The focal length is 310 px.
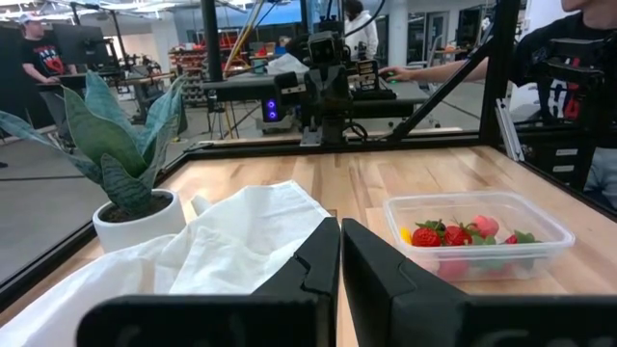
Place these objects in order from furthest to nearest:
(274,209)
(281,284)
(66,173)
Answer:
1. (66,173)
2. (274,209)
3. (281,284)

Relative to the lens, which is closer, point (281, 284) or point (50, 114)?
point (281, 284)

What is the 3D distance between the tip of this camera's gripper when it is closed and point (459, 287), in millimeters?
281

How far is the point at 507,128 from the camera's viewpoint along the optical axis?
0.653 metres

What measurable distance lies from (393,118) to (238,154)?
516 mm

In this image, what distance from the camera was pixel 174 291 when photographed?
0.321 metres

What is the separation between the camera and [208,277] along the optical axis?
341mm

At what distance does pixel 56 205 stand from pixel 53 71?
5.630ft

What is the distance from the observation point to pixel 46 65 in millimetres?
3292

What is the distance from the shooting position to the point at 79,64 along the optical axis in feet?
11.181

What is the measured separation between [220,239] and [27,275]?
0.233 metres

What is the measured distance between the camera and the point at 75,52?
3.379m

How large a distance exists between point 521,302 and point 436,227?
378mm

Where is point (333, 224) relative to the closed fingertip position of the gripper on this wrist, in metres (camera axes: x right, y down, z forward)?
(-0.003, -0.004, -0.010)

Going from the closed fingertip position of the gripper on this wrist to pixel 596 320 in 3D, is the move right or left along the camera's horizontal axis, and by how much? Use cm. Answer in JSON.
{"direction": "right", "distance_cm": 2.2}

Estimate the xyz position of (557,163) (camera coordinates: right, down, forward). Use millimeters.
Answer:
(573, -31, 718)

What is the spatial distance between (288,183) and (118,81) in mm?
3792

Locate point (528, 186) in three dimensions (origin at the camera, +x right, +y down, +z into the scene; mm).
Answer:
(366, 17, 521)

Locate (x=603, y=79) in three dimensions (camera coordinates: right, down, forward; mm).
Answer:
(641, -214, 680)

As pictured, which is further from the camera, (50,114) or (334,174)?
(50,114)

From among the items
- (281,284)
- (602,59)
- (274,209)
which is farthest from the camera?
(602,59)

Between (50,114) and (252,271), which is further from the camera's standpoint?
(50,114)

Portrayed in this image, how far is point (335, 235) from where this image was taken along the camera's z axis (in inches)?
3.50

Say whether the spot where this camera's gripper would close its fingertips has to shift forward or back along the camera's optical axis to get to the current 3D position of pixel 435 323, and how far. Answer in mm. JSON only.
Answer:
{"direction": "back", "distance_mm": 68}

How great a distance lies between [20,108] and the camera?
335.8 centimetres

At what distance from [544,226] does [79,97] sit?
48.8 cm

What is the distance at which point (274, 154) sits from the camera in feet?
2.497
